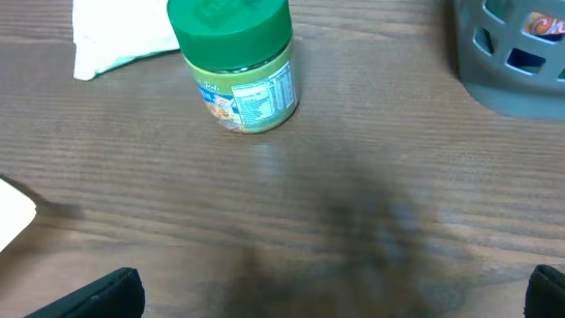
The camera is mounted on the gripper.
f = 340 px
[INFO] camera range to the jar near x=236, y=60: 185 millimeters
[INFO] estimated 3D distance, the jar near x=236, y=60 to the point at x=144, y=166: 103 millimeters
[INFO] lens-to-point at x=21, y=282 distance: 199 millimeters
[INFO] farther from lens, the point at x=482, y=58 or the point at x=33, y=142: the point at x=33, y=142
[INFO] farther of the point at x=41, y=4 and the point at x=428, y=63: the point at x=41, y=4
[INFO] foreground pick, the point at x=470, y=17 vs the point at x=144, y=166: the point at x=470, y=17
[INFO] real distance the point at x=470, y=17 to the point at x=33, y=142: 312 millimeters
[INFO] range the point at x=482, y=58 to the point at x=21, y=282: 301 millimeters
